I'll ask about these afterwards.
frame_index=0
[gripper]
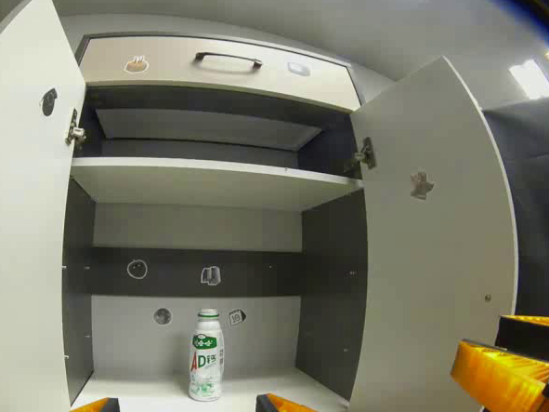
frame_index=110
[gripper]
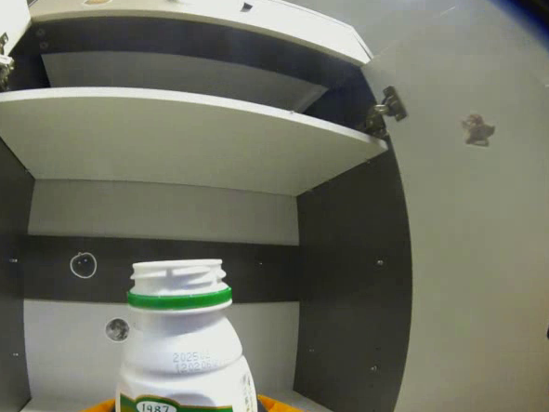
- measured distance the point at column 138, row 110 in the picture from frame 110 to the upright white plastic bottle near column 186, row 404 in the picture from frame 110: 12 inches.
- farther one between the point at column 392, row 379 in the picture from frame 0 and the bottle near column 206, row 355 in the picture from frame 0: The bottle near column 206, row 355 in the picture from frame 0.
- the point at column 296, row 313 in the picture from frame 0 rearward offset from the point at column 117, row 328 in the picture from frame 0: 6 inches.
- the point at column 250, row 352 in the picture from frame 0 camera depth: 25 inches.
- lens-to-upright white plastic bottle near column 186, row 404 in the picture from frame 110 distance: 3 inches.
